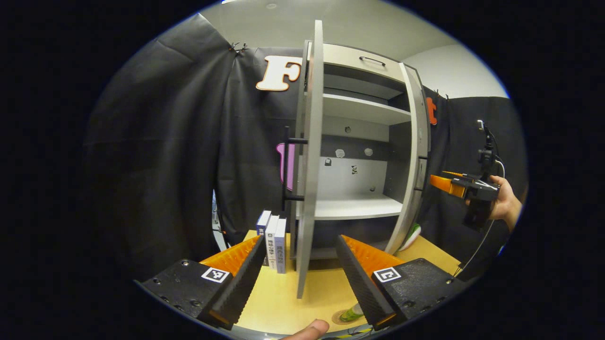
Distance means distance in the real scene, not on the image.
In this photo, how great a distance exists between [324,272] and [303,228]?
1.698ft

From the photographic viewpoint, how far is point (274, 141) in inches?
30.40

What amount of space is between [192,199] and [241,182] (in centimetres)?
30.8

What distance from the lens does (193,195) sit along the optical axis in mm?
521

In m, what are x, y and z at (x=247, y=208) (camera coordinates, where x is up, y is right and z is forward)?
(-0.241, -0.316, 0.825)

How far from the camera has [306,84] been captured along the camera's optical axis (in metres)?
0.406

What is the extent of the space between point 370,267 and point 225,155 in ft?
2.610

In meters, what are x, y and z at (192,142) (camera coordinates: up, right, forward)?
(0.140, -0.452, 0.492)

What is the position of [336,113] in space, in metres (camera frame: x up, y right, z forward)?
(0.305, 0.156, 0.624)

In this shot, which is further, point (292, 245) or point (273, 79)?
point (273, 79)

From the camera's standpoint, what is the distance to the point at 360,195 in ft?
2.457

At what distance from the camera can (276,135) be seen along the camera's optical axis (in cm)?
76.6

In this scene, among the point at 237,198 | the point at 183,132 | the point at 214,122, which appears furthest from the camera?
the point at 237,198

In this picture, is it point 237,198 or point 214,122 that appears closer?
point 214,122

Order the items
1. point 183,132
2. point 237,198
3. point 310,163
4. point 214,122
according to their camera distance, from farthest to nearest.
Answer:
point 237,198
point 214,122
point 183,132
point 310,163

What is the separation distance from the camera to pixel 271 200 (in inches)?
32.83

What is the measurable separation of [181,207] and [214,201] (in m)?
0.308

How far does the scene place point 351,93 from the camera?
2.190 feet

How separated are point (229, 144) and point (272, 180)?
0.321 meters

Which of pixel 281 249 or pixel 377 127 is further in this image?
pixel 377 127

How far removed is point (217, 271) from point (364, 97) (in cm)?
89.6

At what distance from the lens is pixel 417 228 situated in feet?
1.962

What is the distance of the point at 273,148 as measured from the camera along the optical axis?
778 millimetres
